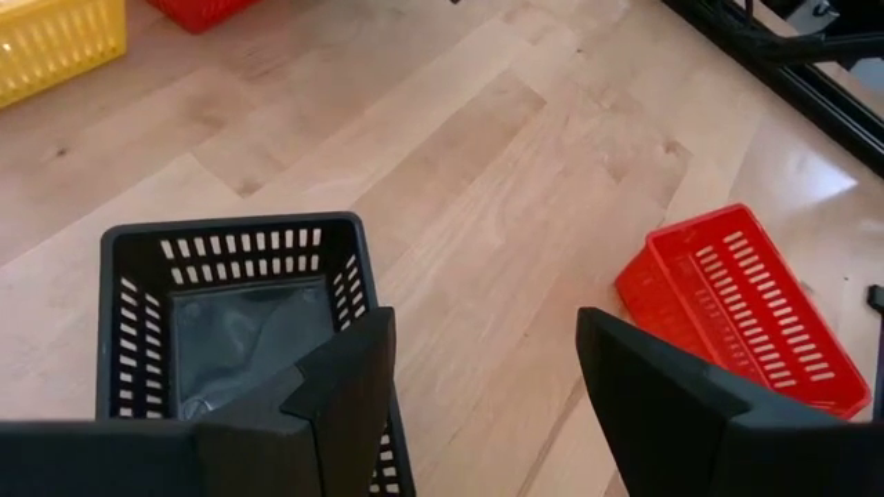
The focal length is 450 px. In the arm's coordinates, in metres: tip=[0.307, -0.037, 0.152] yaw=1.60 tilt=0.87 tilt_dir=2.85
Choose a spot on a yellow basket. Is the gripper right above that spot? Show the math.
Yellow basket: pixel (62, 35)
Spot straight below the gripper: (362, 410)
Error right in the picture ≈ -0.182 m
Error up in the picture ≈ 0.178 m
Picture right, in the arm's axes = (cos(yaw), sin(yaw)) = (cos(1.60), sin(1.60)) = (-0.029, 1.000)
Picture up, in the arm's axes = (-sin(yaw), cos(yaw)) = (-1.000, -0.029)
Move = error right × picture right + error up × picture up = -0.182 × (-0.029, 1.000) + 0.178 × (-1.000, -0.029) = (-0.173, -0.187) m
Goal = tip + move = (0.307, -0.037) + (-0.173, -0.187) = (0.134, -0.224) m
Distance to move = √((-0.173)² + (-0.187)²) = 0.255 m
Lined up (within 0.02 m)? 0.255 ≥ 0.02, so no
